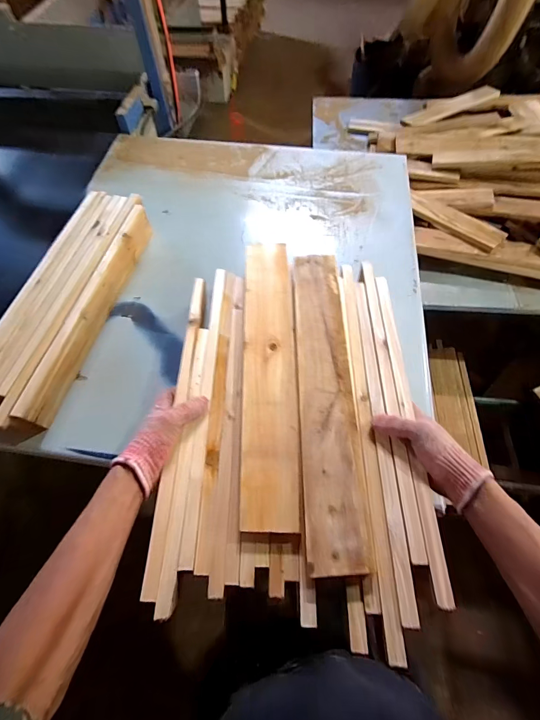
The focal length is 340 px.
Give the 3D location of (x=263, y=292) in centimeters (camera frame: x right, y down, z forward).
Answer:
(-1.3, -11.9, 58.4)

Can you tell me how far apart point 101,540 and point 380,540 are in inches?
12.67

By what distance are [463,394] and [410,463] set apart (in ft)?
2.339

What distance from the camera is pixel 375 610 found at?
0.400 meters

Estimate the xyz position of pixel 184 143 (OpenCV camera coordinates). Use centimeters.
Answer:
(-25.5, -64.2, 96.8)

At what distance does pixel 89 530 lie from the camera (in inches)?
14.54

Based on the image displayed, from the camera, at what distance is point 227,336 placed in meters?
0.566

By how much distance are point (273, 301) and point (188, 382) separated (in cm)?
19.5

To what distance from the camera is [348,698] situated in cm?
29.0

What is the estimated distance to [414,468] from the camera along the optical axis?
45.8 cm

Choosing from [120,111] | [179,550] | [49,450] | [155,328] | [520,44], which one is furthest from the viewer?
[520,44]

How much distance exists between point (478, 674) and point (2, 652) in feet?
4.793

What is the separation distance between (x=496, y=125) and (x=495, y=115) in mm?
69

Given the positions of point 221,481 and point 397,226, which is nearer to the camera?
point 221,481

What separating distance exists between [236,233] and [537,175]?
1.034 meters

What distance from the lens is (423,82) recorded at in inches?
66.60

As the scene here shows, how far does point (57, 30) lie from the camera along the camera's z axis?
1.181 meters

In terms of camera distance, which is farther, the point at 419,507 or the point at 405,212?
the point at 405,212

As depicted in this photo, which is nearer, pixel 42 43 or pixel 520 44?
pixel 42 43

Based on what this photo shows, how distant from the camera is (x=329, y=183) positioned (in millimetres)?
873

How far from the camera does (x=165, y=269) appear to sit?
2.409ft

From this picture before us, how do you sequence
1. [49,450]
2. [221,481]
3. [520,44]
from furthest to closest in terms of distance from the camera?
[520,44] → [49,450] → [221,481]

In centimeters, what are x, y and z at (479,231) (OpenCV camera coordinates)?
(62.4, -38.8, 101.1)
